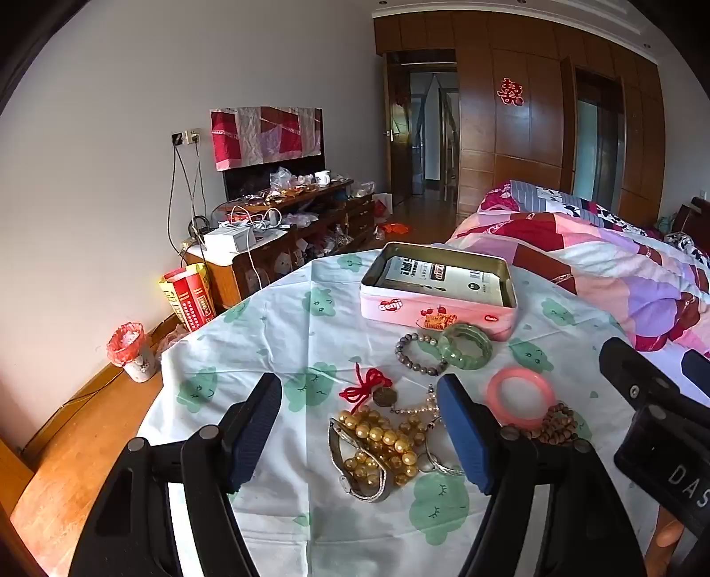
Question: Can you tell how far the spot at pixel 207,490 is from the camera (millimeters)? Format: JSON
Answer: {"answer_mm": 49}

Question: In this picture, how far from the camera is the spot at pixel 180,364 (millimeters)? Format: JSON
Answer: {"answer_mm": 271}

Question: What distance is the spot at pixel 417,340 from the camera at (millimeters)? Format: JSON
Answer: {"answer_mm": 314}

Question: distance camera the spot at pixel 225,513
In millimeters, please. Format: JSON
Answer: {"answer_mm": 43}

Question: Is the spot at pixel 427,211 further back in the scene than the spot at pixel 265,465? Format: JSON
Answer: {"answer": true}

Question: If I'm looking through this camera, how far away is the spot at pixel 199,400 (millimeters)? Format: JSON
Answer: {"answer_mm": 224}

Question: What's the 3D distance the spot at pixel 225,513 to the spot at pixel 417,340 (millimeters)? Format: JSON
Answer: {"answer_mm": 289}

